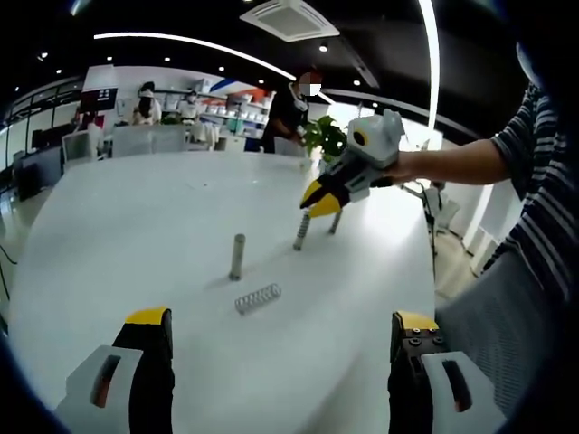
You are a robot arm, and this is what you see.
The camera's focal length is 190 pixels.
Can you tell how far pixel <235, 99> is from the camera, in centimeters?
It's about 318.7 centimeters away.
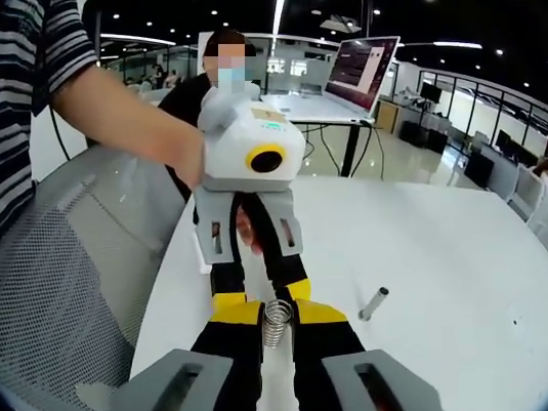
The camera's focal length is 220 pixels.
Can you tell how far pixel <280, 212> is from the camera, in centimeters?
It's about 18.9 centimeters away.
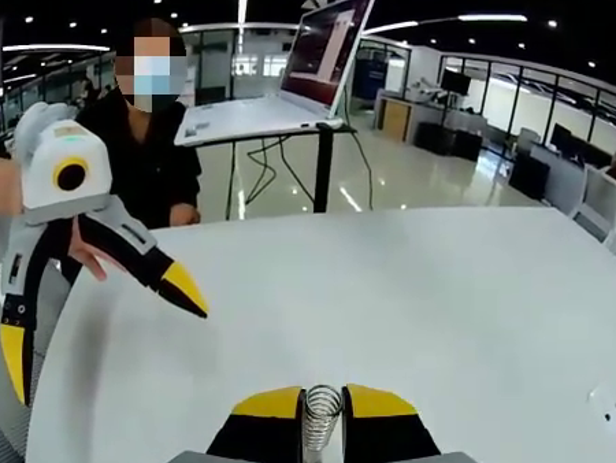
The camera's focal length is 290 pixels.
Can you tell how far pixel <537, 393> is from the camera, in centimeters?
It's about 19.1 centimeters away.
